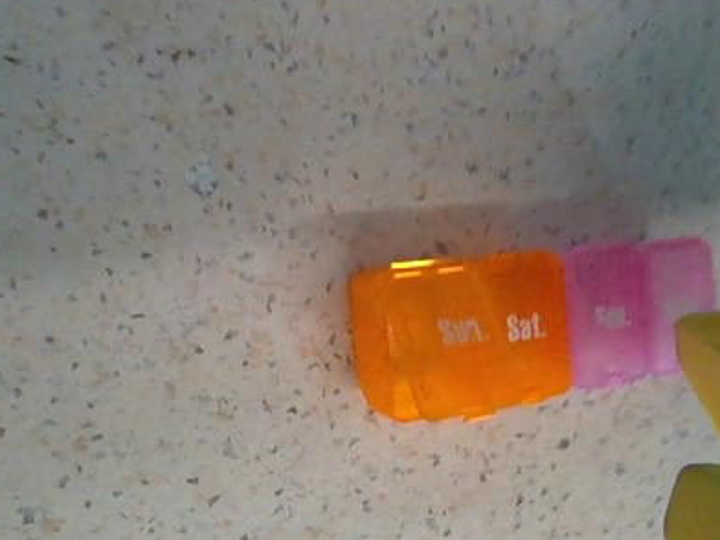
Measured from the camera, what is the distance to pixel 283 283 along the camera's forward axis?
0.627 ft

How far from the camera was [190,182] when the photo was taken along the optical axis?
0.180m

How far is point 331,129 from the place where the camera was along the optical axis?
19.7 cm

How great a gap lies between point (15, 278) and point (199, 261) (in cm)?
4.4

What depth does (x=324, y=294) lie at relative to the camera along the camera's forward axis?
196mm

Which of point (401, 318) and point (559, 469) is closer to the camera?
point (401, 318)

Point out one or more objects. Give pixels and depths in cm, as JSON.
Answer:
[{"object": "containers", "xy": [458, 335], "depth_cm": 18.8}]

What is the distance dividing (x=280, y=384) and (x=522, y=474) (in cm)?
8.4

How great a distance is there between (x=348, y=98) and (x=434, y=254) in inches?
2.02

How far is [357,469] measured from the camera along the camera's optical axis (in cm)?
20.0

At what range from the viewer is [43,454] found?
16.5cm

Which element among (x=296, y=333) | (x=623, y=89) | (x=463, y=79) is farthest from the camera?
(x=623, y=89)

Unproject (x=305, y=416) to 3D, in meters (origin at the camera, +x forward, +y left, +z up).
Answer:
(0.194, 0.015, -0.039)

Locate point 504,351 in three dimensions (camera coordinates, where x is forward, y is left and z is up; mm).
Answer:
(193, -37, -21)

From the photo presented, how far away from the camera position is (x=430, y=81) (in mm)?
211

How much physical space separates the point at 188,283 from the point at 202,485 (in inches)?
2.02

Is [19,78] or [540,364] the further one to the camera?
[540,364]

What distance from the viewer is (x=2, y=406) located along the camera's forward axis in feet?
0.529
